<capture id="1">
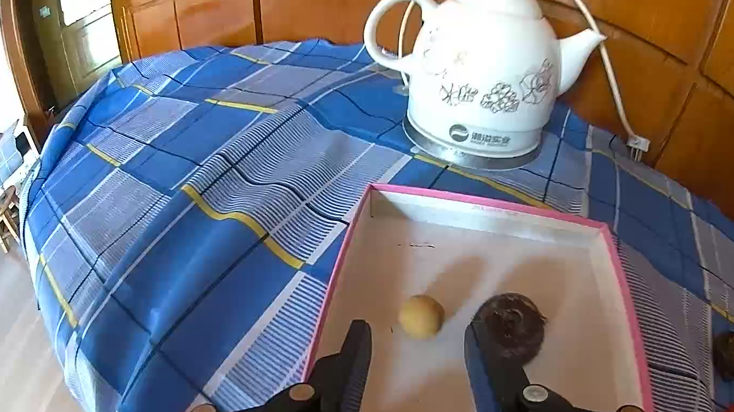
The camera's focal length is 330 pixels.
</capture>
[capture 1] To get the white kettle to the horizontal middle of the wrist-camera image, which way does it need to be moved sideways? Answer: left
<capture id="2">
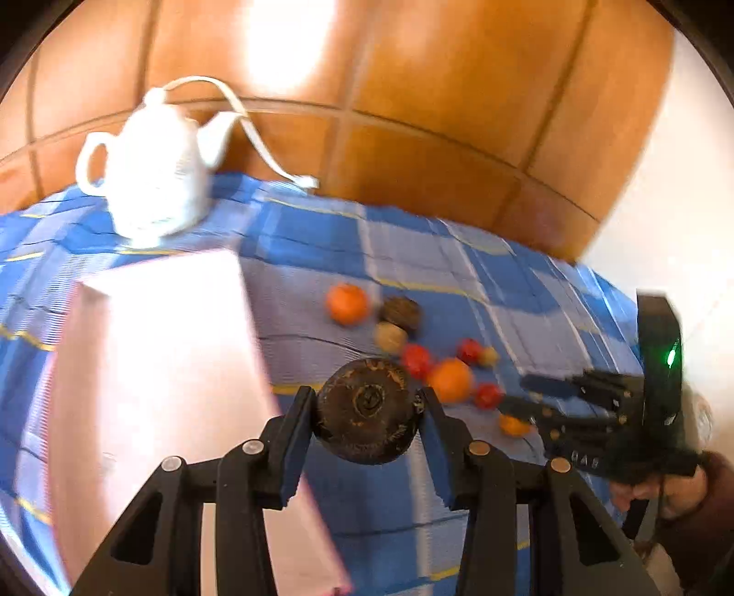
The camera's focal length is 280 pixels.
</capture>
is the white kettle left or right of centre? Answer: left
